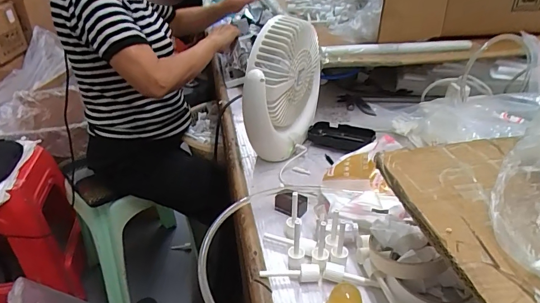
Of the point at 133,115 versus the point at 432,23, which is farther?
the point at 133,115

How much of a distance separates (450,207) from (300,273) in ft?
0.584

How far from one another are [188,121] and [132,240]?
25.36 inches

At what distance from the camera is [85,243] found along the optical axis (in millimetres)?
1309

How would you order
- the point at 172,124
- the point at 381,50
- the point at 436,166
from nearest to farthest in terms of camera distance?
1. the point at 436,166
2. the point at 381,50
3. the point at 172,124

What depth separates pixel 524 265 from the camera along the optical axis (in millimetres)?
257

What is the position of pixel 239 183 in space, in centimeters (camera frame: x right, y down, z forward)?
(-4.5, 4.9, 58.4)

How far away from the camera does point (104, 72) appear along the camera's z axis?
0.831m

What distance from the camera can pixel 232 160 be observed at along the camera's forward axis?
62.5cm

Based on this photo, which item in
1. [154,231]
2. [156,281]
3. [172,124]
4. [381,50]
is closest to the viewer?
[381,50]

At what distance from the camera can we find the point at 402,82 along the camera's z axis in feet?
2.916

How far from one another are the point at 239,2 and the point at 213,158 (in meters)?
0.445

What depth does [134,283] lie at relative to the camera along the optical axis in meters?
1.328

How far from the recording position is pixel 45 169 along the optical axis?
119.6 centimetres

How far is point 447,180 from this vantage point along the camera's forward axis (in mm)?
358

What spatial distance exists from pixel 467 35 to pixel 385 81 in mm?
192

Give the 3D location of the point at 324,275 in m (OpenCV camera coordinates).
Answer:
(0.059, 0.136, 0.426)

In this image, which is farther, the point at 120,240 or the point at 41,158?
the point at 41,158

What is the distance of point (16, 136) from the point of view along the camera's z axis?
1.224 metres

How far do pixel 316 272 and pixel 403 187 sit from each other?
141mm

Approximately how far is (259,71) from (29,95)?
1375mm

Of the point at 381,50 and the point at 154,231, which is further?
the point at 154,231

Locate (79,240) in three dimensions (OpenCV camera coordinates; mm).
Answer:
(-648, 304, 1325)
